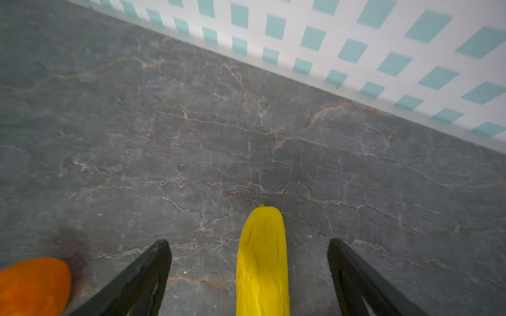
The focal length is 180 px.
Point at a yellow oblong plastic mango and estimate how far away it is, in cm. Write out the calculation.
Location: (262, 263)
Edge pixels: (237, 261), (287, 261)
Size in the image = 287 - 237 = 50 px
Physical size: about 4.4 cm
Depth = focal length * physical size / size in the image = 180 * 4.4 / 50 = 15.8 cm
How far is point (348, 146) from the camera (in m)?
0.246
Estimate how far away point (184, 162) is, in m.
0.230
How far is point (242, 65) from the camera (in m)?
0.293
